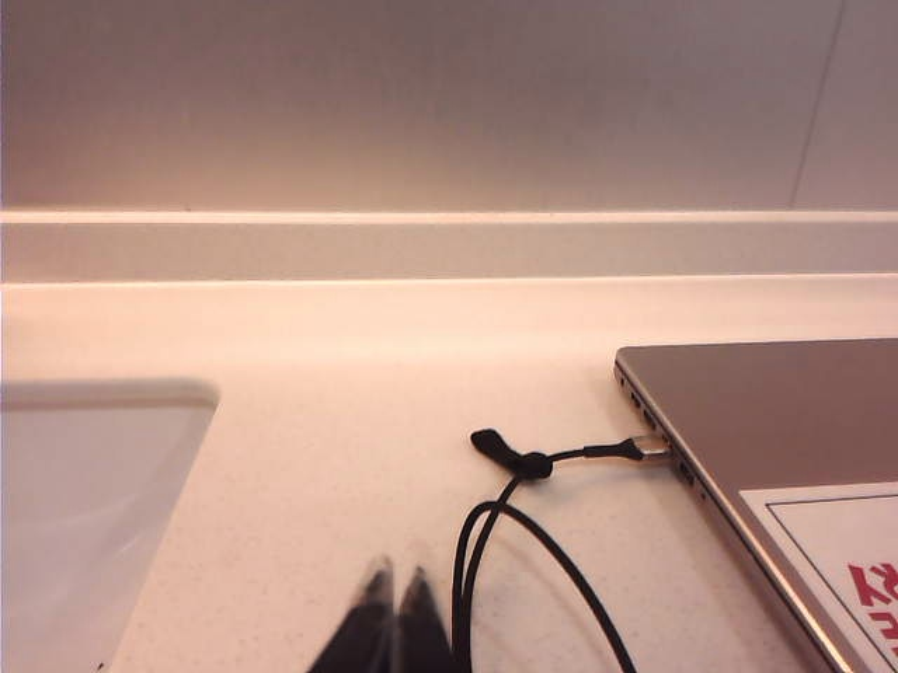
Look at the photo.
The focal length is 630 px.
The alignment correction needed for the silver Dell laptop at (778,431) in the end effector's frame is 0.16 meters right and 0.11 meters down.
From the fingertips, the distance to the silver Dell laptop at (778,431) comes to 0.26 meters.
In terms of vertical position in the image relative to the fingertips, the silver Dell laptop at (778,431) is further up.
